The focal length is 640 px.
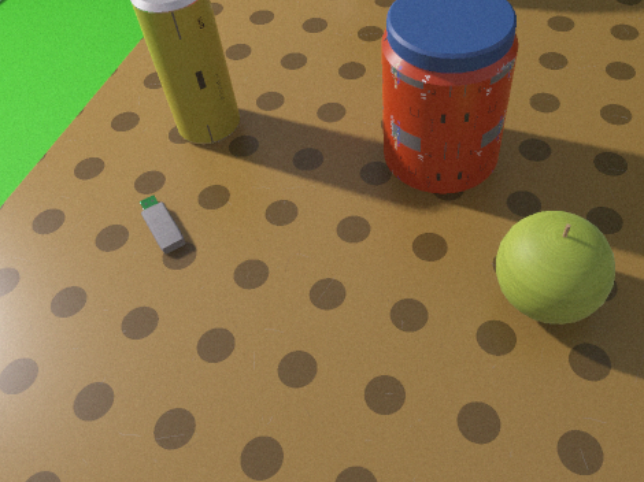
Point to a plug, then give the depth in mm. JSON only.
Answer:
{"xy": [162, 225], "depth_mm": 473}

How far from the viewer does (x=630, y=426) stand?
366 mm

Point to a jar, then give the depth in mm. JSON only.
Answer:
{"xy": [447, 84], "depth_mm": 387}

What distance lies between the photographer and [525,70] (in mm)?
551

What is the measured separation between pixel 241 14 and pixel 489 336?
1.363 feet

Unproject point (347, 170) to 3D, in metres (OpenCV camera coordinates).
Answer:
(0.020, -0.056, 0.500)

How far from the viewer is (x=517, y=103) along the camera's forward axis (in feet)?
1.73

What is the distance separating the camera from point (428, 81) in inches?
15.35

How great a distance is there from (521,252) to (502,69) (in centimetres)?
11.6

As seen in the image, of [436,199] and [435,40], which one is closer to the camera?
[435,40]

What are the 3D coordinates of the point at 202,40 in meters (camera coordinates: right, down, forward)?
(-0.086, -0.143, 0.452)

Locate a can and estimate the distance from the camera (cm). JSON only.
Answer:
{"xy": [187, 52], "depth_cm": 45.2}

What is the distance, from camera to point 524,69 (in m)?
0.55

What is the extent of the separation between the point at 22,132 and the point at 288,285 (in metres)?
1.40

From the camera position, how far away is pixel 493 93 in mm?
401

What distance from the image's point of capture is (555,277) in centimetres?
36.2

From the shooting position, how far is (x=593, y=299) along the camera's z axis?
1.203 feet

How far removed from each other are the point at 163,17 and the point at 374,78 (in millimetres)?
205
